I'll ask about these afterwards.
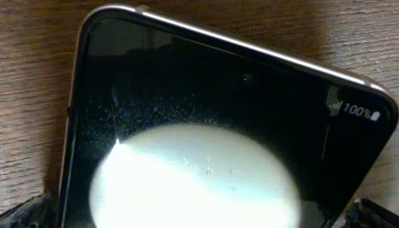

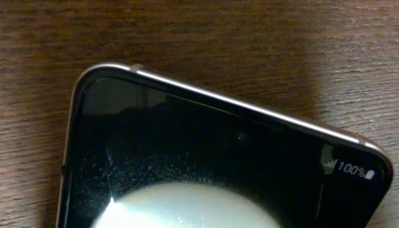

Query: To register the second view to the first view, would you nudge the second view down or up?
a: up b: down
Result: a
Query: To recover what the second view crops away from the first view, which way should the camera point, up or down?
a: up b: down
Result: b
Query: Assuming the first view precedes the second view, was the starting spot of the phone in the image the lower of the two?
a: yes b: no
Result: b
